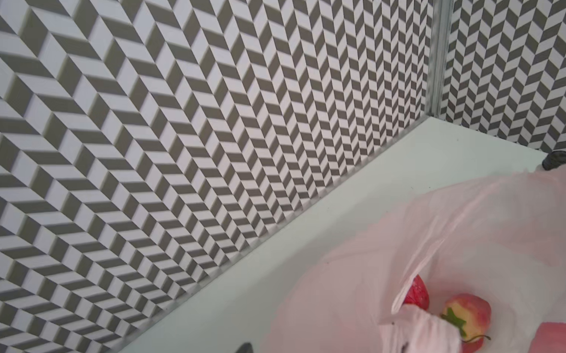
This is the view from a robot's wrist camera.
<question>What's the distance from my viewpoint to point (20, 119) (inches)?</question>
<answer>Depth: 12.9 inches.</answer>
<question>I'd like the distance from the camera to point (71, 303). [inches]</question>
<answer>Approximately 16.8 inches.</answer>
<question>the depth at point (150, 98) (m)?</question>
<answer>I'd estimate 0.378 metres.</answer>
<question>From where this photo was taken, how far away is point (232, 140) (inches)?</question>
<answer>It's about 18.0 inches away.</answer>
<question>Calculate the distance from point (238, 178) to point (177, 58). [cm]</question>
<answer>It's about 19.8 centimetres.</answer>
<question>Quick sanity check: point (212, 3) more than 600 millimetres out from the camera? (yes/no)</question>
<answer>no</answer>
